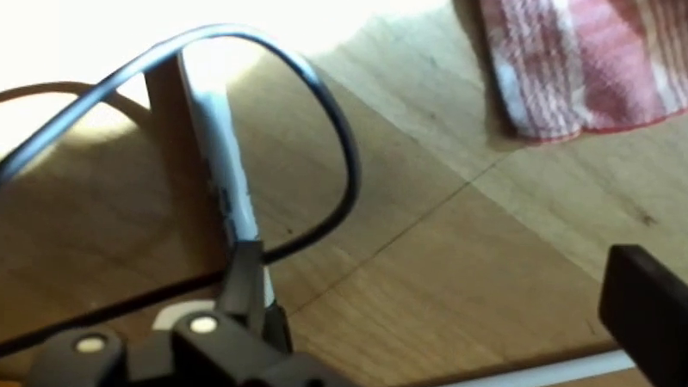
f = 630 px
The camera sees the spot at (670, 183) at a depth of 20.8 centimeters.
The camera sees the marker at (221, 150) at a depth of 18.0 centimeters.
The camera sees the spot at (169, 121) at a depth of 18.2 centimeters.
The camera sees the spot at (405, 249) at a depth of 20.7 centimeters.
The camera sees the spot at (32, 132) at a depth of 17.9 centimeters.
